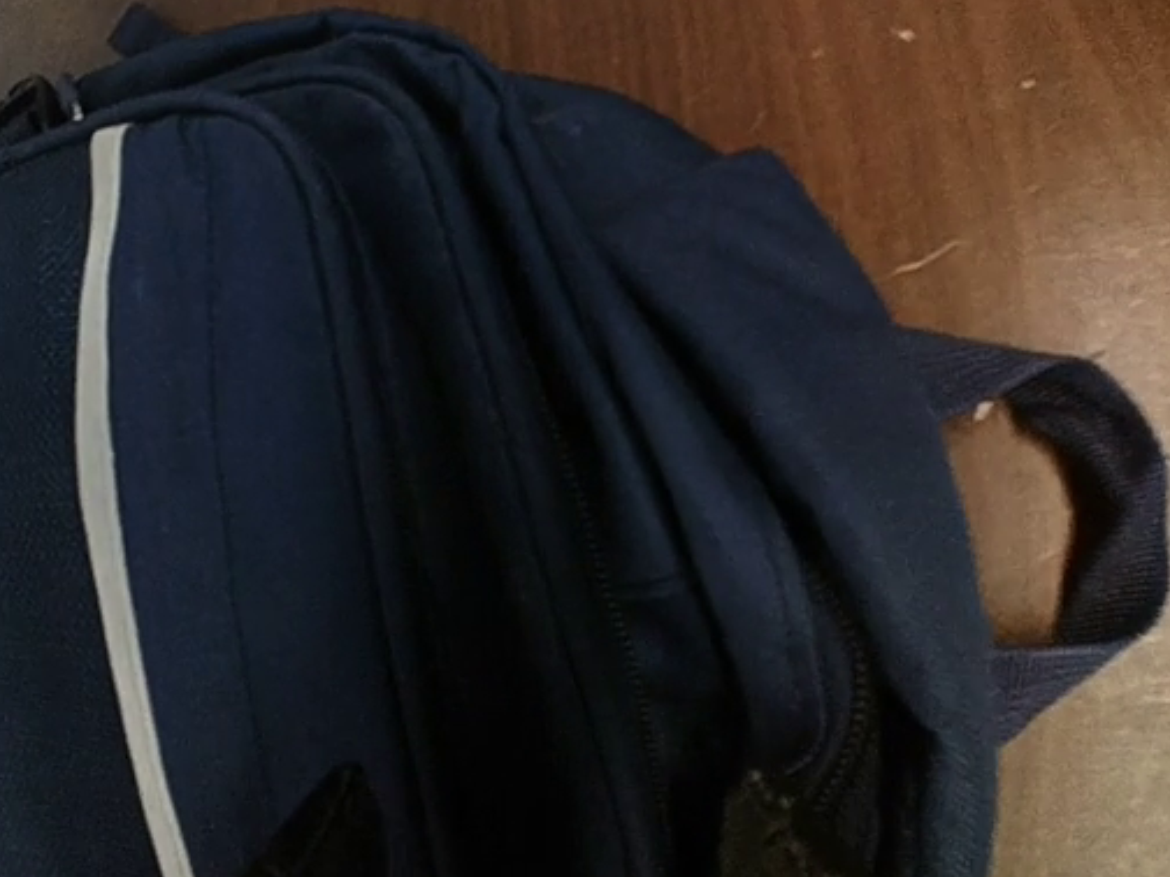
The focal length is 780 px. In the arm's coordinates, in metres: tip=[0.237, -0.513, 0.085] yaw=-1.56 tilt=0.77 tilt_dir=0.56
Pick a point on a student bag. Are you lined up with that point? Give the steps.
Student bag: at (363, 400)
Spot straight below the gripper: (579, 792)
Error right in the picture ≈ -0.031 m
Error up in the picture ≈ 0.057 m
Picture right, in the arm's axes = (cos(yaw), sin(yaw)) = (cos(-1.56), sin(-1.56)) = (0.011, -1.000)
Picture up, in the arm's axes = (-sin(yaw), cos(yaw)) = (1.000, 0.011)
Move = error right × picture right + error up × picture up = -0.031 × (0.011, -1.000) + 0.057 × (1.000, 0.011) = (0.057, 0.032) m
Target = tip + move = (0.237, -0.513) + (0.057, 0.032) = (0.294, -0.481) m
Distance to move = √(0.057² + 0.032²) = 0.065 m
Lined up (within 0.02 m)? 0.065 ≥ 0.02, so no
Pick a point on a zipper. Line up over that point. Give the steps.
Zipper: at (857, 701)
Spot straight below the gripper: (579, 792)
Error right in the picture ≈ 0.038 m
Error up in the picture ≈ 0.014 m
Picture right, in the arm's axes = (cos(yaw), sin(yaw)) = (cos(-1.56), sin(-1.56)) = (0.011, -1.000)
Picture up, in the arm's axes = (-sin(yaw), cos(yaw)) = (1.000, 0.011)
Move = error right × picture right + error up × picture up = 0.038 × (0.011, -1.000) + 0.014 × (1.000, 0.011) = (0.014, -0.038) m
Target = tip + move = (0.237, -0.513) + (0.014, -0.038) = (0.251, -0.551) m
Distance to move = √(0.014² + (-0.038)²) = 0.040 m
Lined up before the move (within 0.02 m)? 0.040 ≥ 0.02, so no
